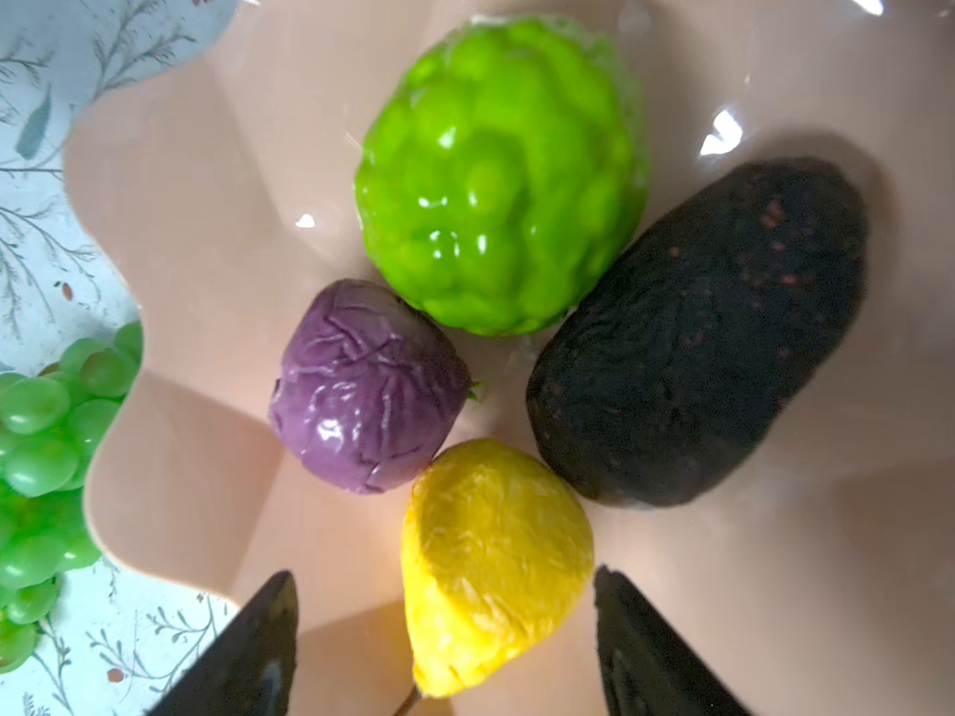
**To find the yellow fruit located at 498,547 in the image after spotting the dark avocado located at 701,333, should I look left or right?**
Left.

**As the camera sees it, are both 'the gripper isn't left of the dark avocado' and 'the dark avocado isn't right of the gripper' true?**
No.

